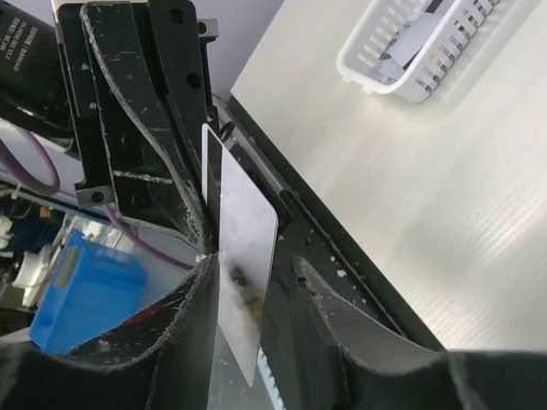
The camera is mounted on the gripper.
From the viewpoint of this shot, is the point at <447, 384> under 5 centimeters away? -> yes
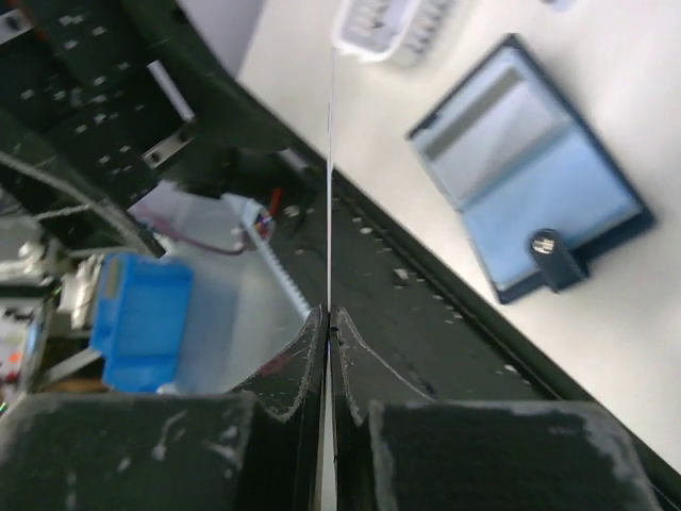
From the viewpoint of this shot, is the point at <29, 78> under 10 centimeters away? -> no
